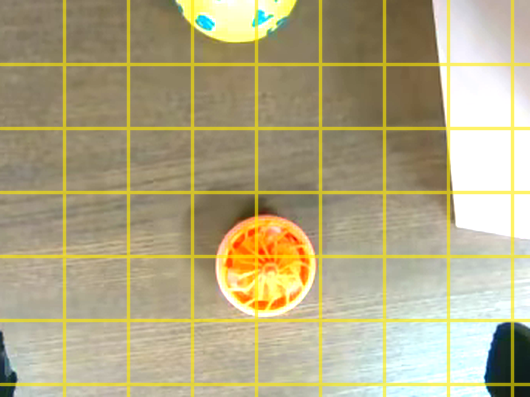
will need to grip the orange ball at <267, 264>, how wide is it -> Roughly 5.3cm
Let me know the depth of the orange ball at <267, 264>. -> Roughly 25.8cm
